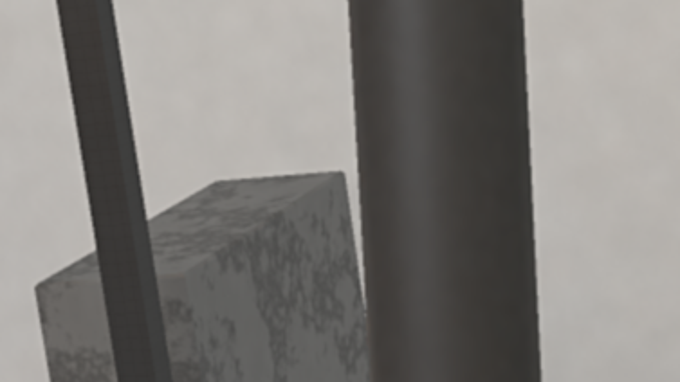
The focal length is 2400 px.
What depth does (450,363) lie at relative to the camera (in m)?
0.765

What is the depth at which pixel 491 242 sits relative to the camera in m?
0.763

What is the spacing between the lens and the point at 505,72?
76.1 cm

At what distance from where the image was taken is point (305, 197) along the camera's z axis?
2946mm

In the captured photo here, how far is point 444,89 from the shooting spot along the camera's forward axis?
754 mm

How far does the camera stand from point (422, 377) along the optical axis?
768mm

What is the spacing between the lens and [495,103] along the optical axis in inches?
29.92

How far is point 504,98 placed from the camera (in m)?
0.762

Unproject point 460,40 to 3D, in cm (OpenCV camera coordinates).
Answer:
(3.8, -4.7, 75.3)

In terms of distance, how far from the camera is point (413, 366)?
76.9 cm
